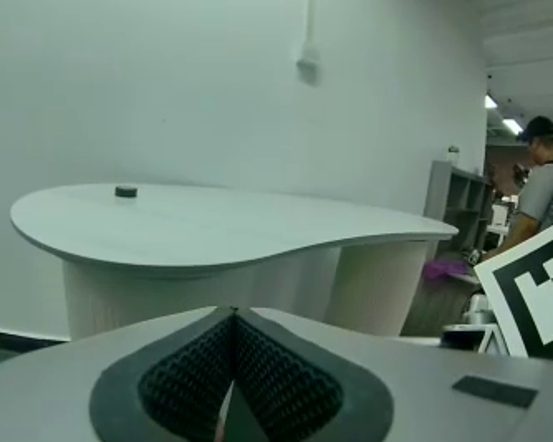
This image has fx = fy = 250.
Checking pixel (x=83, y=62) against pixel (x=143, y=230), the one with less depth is pixel (x=143, y=230).
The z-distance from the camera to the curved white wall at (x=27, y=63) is 44.8 centimetres.
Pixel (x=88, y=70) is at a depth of 55.7 centimetres.
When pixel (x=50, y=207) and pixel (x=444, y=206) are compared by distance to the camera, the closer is pixel (x=50, y=207).
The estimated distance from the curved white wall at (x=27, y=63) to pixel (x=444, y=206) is 204.2 centimetres.
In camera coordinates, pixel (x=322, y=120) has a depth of 99.0 centimetres.
